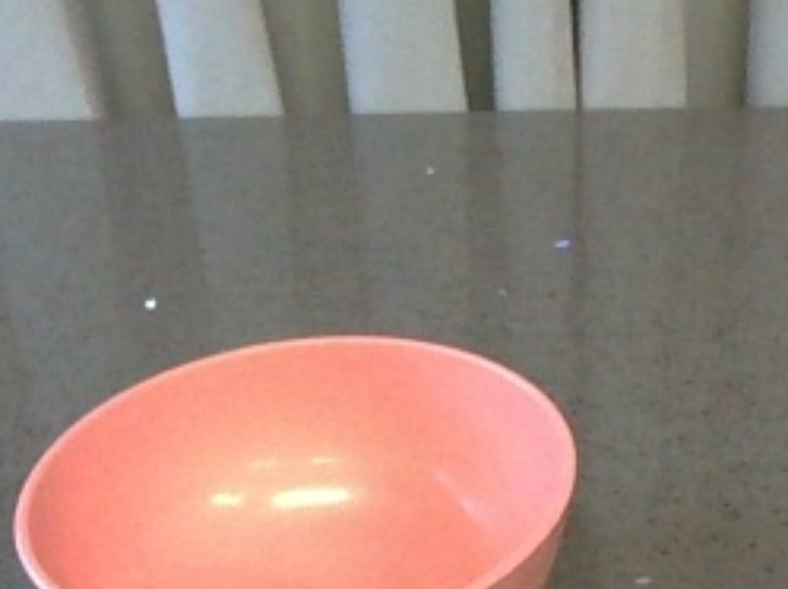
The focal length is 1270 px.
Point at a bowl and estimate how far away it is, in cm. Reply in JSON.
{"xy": [330, 514], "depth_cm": 37.7}
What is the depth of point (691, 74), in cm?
72.5
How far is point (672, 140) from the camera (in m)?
0.668
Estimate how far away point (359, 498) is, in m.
0.379
